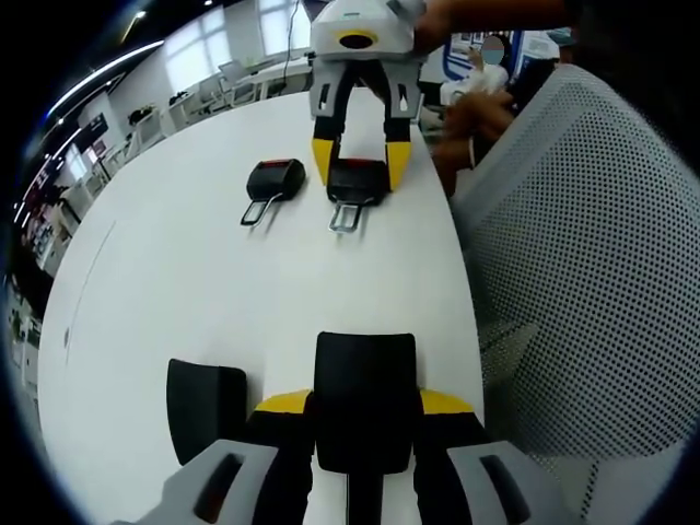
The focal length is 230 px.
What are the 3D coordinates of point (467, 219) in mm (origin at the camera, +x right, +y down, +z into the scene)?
(100, -57, 197)

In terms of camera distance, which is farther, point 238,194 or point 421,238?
point 238,194

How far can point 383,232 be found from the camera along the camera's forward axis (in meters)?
0.18

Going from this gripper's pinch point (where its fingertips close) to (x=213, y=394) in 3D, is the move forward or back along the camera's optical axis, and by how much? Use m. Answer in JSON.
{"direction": "back", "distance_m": 0.019}

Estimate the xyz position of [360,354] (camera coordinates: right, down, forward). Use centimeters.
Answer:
(0.0, 3.6, 10.8)

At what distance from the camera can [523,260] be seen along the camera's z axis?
144 mm

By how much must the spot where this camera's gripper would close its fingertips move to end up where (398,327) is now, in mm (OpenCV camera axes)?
(20, -29, 28)

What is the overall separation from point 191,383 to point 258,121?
444 millimetres

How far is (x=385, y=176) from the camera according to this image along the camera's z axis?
195 mm

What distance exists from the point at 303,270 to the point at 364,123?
26.6cm

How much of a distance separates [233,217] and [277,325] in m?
0.13

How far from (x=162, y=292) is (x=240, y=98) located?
6.946 feet

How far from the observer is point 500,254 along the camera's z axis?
0.541 ft

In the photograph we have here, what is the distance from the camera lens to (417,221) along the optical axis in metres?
0.19

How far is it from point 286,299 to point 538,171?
0.21 metres

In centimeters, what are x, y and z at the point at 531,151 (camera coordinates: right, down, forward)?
(13.1, -9.9, 12.3)

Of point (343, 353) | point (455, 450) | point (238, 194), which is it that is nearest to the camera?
point (455, 450)

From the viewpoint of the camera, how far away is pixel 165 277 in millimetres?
168

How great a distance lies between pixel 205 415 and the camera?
9.0 cm

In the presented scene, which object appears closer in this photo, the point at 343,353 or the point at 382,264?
the point at 343,353

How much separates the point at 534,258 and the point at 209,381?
223mm

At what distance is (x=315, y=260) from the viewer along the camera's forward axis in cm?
17.0

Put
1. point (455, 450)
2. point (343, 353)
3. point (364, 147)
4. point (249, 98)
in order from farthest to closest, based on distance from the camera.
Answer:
point (249, 98)
point (364, 147)
point (343, 353)
point (455, 450)

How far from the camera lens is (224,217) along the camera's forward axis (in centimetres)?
20.0

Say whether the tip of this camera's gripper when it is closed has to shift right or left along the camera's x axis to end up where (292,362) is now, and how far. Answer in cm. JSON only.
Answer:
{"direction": "left", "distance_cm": 4.6}

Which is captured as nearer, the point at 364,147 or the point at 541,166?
the point at 541,166

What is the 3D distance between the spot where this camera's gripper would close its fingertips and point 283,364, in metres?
0.06
